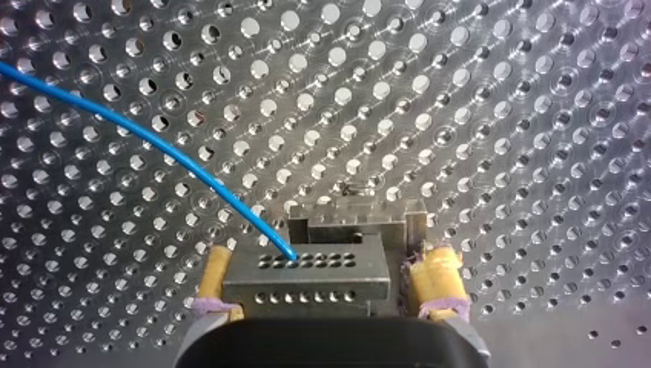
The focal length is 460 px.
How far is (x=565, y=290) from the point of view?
1.039 ft

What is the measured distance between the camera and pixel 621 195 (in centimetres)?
28.5

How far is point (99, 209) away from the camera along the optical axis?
0.29 m

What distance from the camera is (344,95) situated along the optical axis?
0.26m

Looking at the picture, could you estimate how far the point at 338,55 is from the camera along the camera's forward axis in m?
0.25

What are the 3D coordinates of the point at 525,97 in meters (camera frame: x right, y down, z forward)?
(0.111, -0.056, 0.260)

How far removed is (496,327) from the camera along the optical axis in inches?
13.10

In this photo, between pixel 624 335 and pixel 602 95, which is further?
pixel 624 335

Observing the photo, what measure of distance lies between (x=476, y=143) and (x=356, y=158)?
0.07 metres

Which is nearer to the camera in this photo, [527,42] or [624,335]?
[527,42]

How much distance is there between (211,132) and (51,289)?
169 mm

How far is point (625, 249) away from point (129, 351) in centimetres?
35.5

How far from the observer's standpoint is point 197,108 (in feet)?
0.87

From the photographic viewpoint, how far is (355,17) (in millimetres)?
241

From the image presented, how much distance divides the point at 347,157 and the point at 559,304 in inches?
7.23

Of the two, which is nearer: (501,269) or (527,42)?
(527,42)

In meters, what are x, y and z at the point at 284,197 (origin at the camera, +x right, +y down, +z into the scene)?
(-0.027, 0.000, 0.289)

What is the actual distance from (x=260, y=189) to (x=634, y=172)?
227 mm

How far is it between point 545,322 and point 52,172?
342 mm

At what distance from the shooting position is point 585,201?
287 mm

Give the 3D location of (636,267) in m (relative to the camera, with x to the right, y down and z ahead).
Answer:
(0.205, 0.047, 0.307)
